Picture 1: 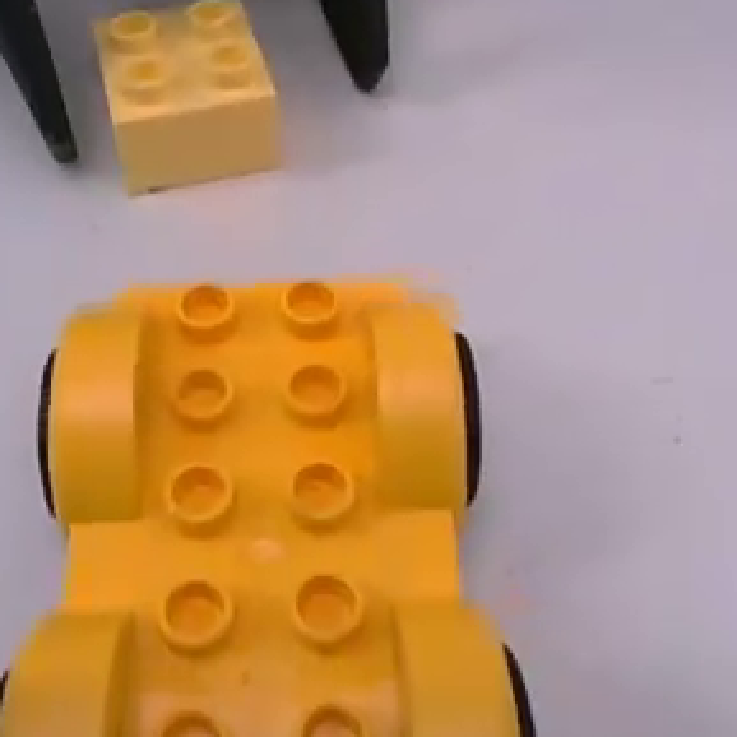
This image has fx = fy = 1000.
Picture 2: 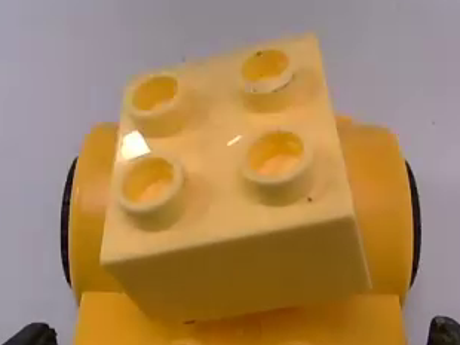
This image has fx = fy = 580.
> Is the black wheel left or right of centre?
left
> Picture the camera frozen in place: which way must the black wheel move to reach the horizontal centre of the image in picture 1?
left
